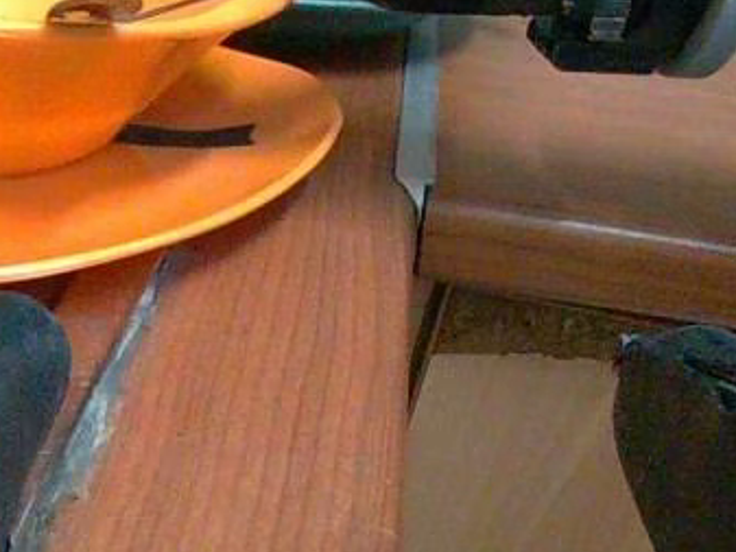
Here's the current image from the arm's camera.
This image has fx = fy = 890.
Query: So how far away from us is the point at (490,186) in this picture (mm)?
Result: 306 mm.
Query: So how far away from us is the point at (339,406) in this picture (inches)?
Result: 7.6 in.
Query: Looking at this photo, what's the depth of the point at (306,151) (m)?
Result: 0.246 m.
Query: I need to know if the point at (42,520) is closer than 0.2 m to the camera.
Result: Yes.
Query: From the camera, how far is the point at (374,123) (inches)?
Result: 12.7 in.
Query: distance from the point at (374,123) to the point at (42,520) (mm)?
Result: 206 mm.
